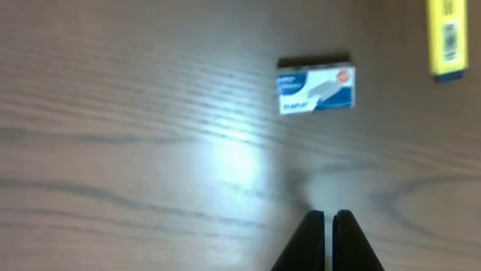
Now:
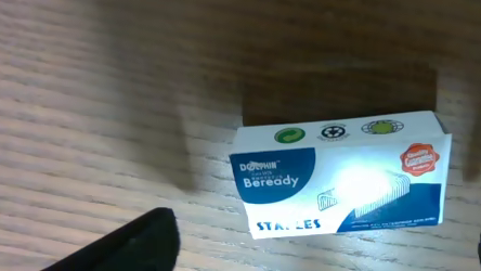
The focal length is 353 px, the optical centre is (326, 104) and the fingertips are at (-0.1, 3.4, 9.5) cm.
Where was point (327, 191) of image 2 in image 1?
[310, 89]
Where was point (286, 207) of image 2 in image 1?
[295, 97]
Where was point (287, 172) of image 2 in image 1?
[297, 81]
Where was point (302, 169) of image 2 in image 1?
[302, 80]
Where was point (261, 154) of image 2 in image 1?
[288, 74]
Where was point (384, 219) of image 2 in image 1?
[331, 103]
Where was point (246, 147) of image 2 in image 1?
[282, 73]
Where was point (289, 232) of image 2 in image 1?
[296, 109]
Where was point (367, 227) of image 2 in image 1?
[325, 107]
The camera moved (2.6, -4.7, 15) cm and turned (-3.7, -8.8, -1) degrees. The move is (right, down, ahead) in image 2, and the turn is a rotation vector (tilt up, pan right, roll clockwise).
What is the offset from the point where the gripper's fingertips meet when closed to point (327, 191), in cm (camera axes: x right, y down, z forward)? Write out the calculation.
In image 1: (310, 89)
Lens distortion: small
Without the rotation = (310, 89) rotated by (3.7, 8.8, 1) degrees = (365, 66)
Disparity in y = 66 - 191 = -125 px
Pixels from centre = 66 - 104 = -38 px
Depth = (focal length * move down - pixels from centre * move ahead) / disparity = (353 * (-4.7) - (-38) * 15) / (-125) = (-1659.1 - (-570)) / (-125) = -1089.1 / (-125) = 8.7 cm
Right of the camera = (x - centre x) * depth / focal length = (327 - 326) * 8.7 / 353 = 0.0 cm
Down from the camera = (y - centre y) * depth / focal length = (191 - 104) * 8.7 / 353 = 2.1 cm
From the fingertips = (right, down, depth) - fingertips = (0.0, 2.1, 8.7) - (-0.1, 3.4, 9.5) = (0.1, -1.3, -0.8) cm
Between the fingers? maybe
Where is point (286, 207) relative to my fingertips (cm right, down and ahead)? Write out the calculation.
In image 1: (295, 97)
Lens distortion: small
Without the rotation = (295, 97) rotated by (3.7, 8.8, 1) degrees = (350, 74)
Disparity in y = 74 - 207 = -133 px
Pixels from centre = 74 - 104 = -30 px
Depth = (focal length * move down - pixels from centre * move ahead) / disparity = (353 * (-4.7) - (-30) * 15) / (-133) = (-1659.1 - (-450)) / (-133) = -1209.1 / (-133) = 9.1 cm
Right of the camera = (x - centre x) * depth / focal length = (286 - 326) * 9.1 / 353 = -1.0 cm
Down from the camera = (y - centre y) * depth / focal length = (207 - 104) * 9.1 / 353 = 2.7 cm
From the fingertips = (right, down, depth) - fingertips = (-1.0, 2.7, 9.1) - (-0.1, 3.4, 9.5) = (-0.9, -0.7, -0.4) cm
Between the fingers? yes
